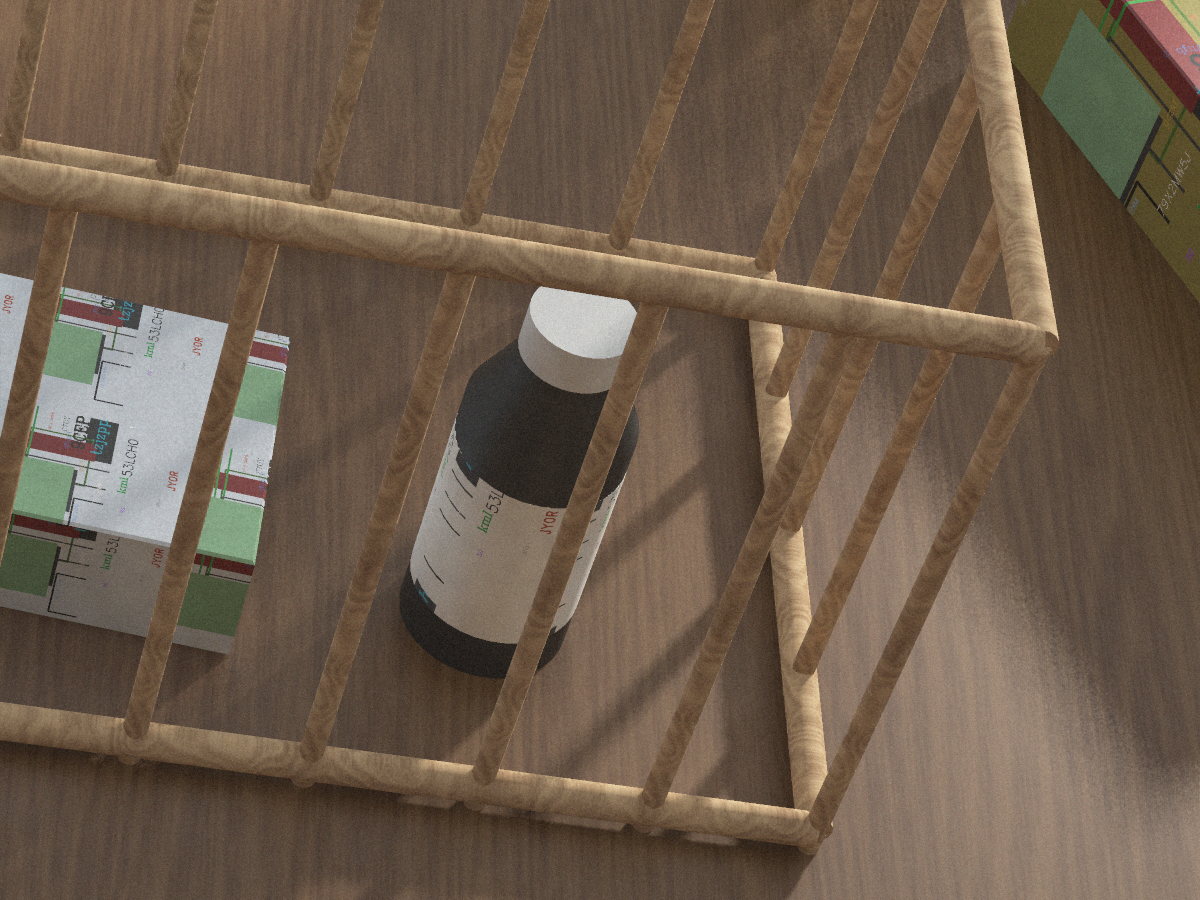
- Tell me which of the spot at x=1138, y=503 and the bottle at x=517, y=484 is more distant from the lens.
Options: the spot at x=1138, y=503 | the bottle at x=517, y=484
- the spot at x=1138, y=503
- Based on this photo, what's the distance between the bottle at x=517, y=484 and the spot at x=1138, y=503?
Options: 5.7 cm | 2.7 cm | 12.0 cm | 25.3 cm
- 25.3 cm
- Looking at this photo, what's the depth of the spot at x=673, y=333?
Options: 257.2 cm | 540.3 cm | 122.4 cm
- 122.4 cm
- how far apart the spot at x=472, y=333 and the spot at x=422, y=504
Options: 7.6 cm | 16.4 cm
- 7.6 cm
- Tell me how far it is between the spot at x=183, y=897 and the spot at x=380, y=179.
Options: 51.2 cm | 29.4 cm
- 29.4 cm
- I need the actual distance from the spot at x=163, y=545 to the spot at x=673, y=333, not the on-screen one.
Options: 95.0 cm | 22.5 cm | 46.2 cm | 10.9 cm
- 22.5 cm
- Please compare the spot at x=183, y=897 and the spot at x=472, y=333 and say which is nearer to the camera.
Options: the spot at x=183, y=897 | the spot at x=472, y=333
- the spot at x=183, y=897
- Is the spot at x=422, y=504 nearer than 60 cm to the camera or not?
Options: Yes | No
- No
